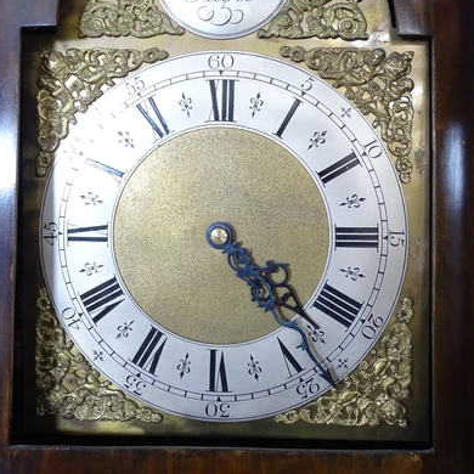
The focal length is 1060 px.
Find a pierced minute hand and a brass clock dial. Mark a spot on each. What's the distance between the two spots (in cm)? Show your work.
Pierced minute hand: at (265, 286), depth ≈ 72.6 cm
Brass clock dial: at (240, 153), depth ≈ 74.0 cm
Gap in the image plane ≈ 9.3 cm
Depth gap = 74.0 - 72.6 = 1.4 cm
Distance = √(gap in the image plane² + depth gap²) = √(9.3² + 1.4²) = 9.4 cm
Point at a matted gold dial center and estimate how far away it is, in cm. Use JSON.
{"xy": [207, 199], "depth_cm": 73.6}
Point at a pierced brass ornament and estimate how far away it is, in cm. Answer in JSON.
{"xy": [371, 90], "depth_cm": 74.5}
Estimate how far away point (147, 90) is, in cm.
74.5
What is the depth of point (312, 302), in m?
0.730
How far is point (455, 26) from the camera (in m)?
0.734
